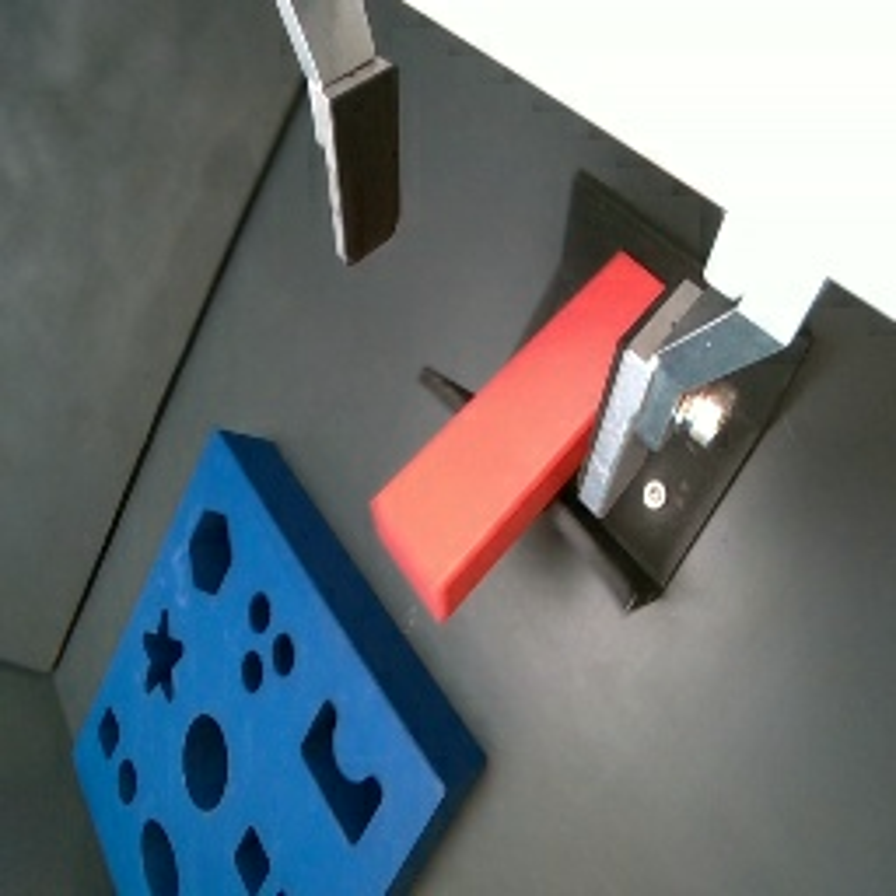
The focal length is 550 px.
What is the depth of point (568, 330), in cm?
24.1
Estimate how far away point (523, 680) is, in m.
0.294
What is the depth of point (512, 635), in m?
0.300
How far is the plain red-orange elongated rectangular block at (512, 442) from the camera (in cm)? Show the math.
True span ≈ 15.1 cm
Edge pixels: (404, 566), (656, 280)
Apparent span = √((656 - 404)² + (566 - 280)²) = 381 px
Depth = focal length · true span / apparent span = 550 · 15.1 / 381 = 21.8 cm
